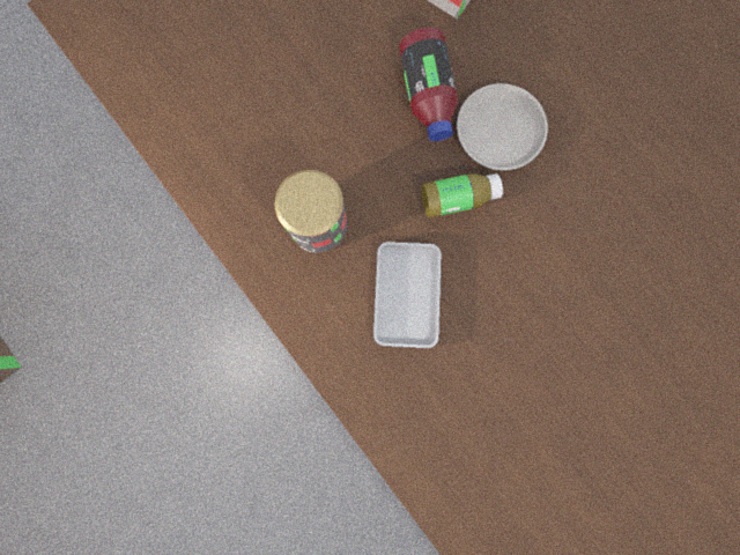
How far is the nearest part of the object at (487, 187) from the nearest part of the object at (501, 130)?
Approximately 0.9 cm.
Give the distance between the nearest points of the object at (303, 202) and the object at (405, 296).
Approximately 4.8 cm.
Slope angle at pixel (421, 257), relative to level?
Approximately 0 deg.
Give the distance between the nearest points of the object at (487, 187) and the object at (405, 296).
Approximately 3.5 cm.
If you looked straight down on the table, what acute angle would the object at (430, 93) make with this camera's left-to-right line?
Approximately 80 deg.
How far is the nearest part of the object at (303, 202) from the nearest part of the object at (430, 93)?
Approximately 13.9 cm.
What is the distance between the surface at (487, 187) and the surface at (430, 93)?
Approximately 13.5 cm.
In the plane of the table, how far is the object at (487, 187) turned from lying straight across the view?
Approximately 12 deg.
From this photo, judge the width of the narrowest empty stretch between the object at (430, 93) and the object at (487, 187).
Approximately 5.4 cm.
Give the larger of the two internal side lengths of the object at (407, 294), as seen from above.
Approximately 12.2 cm.
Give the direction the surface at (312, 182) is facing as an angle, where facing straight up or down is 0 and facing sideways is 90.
Approximately 0 deg.
